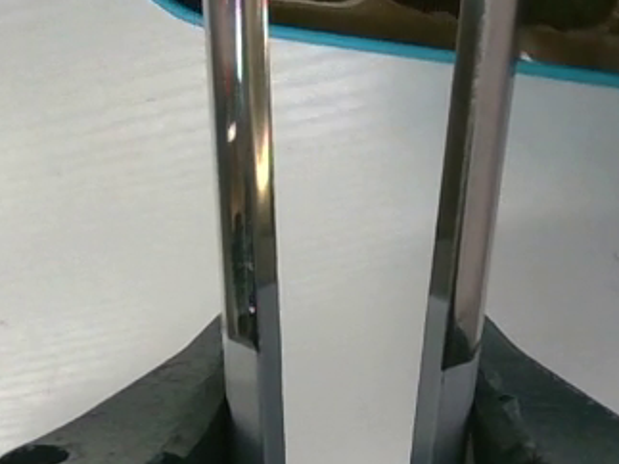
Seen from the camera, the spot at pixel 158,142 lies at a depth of 8.8 inches.
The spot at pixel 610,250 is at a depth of 8.1 inches.
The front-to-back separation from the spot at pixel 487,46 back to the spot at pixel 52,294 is 6.9 inches.
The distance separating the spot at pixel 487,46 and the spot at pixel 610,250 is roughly 5.5 inches.
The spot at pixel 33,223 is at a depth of 9.6 inches.
